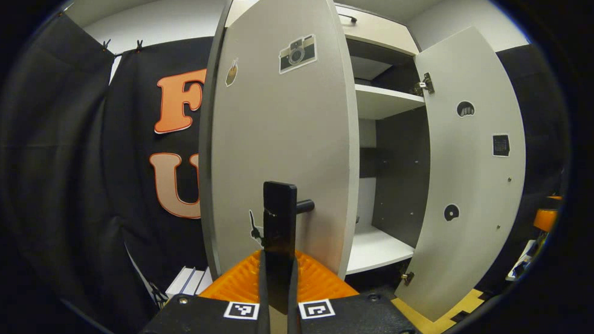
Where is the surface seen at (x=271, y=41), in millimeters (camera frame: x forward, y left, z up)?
(182, 26, 168)

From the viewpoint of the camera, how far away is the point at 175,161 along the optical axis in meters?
0.662

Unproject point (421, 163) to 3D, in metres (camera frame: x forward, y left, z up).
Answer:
(0.427, -0.324, 0.004)

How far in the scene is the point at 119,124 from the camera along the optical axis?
565 mm

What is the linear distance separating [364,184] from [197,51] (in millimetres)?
967

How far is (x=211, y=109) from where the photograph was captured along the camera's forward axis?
0.958ft

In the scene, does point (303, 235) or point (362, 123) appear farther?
point (362, 123)

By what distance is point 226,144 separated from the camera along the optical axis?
0.846 feet

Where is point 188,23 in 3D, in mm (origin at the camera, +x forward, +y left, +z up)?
(614, 542, 854)

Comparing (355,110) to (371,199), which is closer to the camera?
(355,110)

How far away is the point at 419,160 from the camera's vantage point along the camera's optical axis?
0.436 m

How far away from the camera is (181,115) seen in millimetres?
658

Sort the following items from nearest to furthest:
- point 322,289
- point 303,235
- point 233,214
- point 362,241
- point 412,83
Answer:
point 322,289, point 303,235, point 233,214, point 412,83, point 362,241

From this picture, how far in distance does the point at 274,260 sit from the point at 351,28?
493mm

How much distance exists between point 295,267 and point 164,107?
0.841 metres

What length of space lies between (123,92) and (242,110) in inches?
33.36

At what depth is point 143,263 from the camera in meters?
0.630

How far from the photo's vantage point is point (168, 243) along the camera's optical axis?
683mm

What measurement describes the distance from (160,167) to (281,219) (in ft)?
2.502

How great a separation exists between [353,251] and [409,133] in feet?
1.320

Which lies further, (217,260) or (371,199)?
(371,199)

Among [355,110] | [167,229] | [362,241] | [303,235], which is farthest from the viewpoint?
[167,229]

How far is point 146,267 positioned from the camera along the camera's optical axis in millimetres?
636
